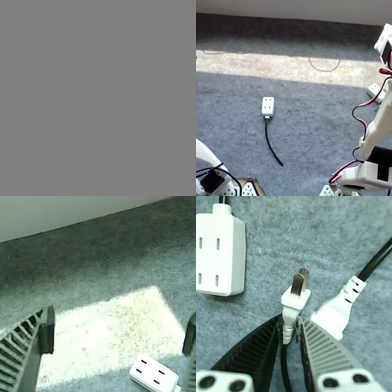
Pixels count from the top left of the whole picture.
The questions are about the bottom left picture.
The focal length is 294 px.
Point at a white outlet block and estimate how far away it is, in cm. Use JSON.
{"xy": [153, 376], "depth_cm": 32.3}
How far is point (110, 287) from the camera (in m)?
0.408
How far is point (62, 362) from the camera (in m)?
0.362
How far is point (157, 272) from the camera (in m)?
0.411
